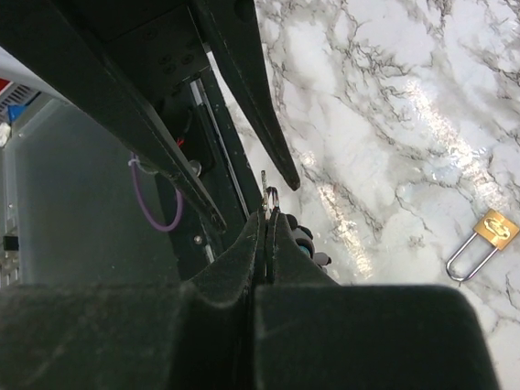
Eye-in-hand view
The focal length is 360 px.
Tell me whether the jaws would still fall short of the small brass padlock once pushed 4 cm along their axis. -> Yes
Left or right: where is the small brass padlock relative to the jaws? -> Right
